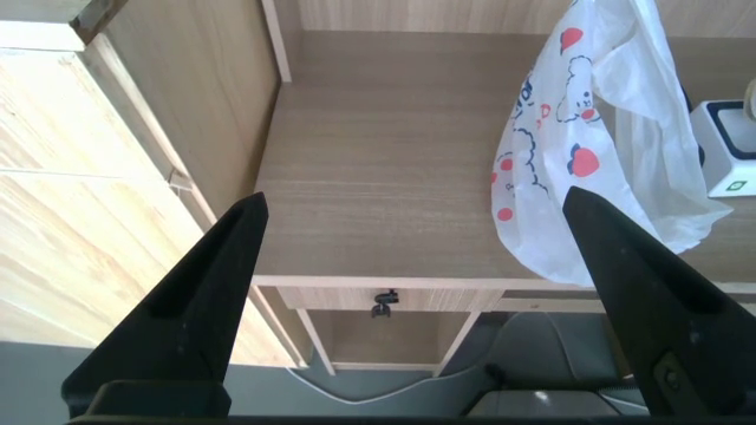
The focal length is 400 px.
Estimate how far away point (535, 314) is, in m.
1.141
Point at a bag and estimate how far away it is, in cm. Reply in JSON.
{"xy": [603, 154], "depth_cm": 34.9}
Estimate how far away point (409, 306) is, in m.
0.546
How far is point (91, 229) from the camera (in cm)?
45.3
